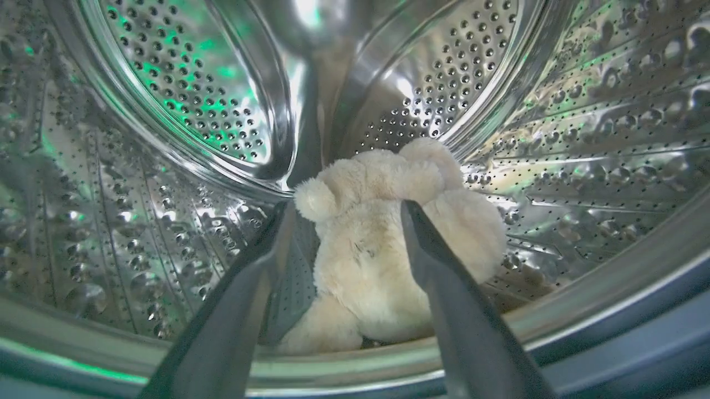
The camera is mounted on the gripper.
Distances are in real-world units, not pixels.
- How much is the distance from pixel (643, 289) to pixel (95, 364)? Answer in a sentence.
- That's roughly 9.2 inches.
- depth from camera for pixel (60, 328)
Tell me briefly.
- Around 4.4 inches.
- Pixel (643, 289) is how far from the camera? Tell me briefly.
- Maybe 4.0 inches.
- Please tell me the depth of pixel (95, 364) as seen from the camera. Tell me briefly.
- Estimated at 4.4 inches.
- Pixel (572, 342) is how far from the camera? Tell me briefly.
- About 4.4 inches.
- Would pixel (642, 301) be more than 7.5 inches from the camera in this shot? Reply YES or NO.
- NO
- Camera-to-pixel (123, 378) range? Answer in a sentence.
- I'd say 4.5 inches.
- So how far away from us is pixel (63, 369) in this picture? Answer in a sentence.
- Pixel (63, 369) sits about 4.1 inches away.
